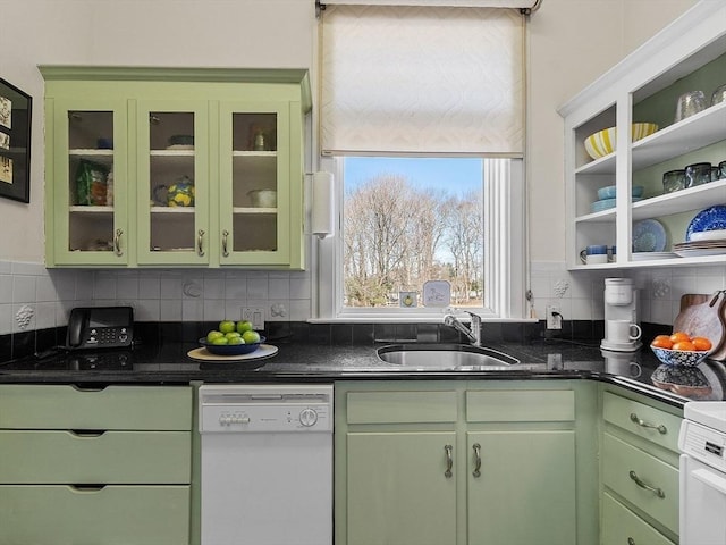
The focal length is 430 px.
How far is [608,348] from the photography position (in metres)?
2.03

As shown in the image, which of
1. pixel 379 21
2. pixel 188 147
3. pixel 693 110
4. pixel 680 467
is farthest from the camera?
pixel 379 21

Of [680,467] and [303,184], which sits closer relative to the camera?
[680,467]

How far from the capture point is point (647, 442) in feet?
4.57

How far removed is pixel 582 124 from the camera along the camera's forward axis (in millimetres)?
2252

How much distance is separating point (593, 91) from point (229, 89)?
5.63 feet

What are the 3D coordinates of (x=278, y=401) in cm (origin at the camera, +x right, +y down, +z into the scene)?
(-31, 47, 157)

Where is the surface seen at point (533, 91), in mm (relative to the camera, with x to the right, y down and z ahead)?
(940, -997, 2365)

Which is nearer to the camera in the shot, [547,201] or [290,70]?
[290,70]

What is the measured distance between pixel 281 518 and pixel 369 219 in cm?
151

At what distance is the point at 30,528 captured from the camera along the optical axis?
60.7 inches

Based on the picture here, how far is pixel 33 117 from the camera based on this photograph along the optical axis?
1.87 m

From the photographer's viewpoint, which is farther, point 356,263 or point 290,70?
point 356,263

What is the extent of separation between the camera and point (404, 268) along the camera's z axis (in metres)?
2.44

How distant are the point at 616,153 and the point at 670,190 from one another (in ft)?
0.90

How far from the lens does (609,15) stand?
2389mm

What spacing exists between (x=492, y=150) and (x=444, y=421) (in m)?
1.46

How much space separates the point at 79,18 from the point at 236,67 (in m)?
0.98

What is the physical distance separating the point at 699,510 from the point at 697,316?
1.08 meters

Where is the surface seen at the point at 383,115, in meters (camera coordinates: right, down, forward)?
(0.11, -0.83, 2.28)

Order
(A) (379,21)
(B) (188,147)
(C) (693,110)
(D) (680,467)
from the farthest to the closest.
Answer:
(A) (379,21)
(B) (188,147)
(C) (693,110)
(D) (680,467)

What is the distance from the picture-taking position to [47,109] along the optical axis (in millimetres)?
1915

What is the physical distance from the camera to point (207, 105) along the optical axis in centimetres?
194
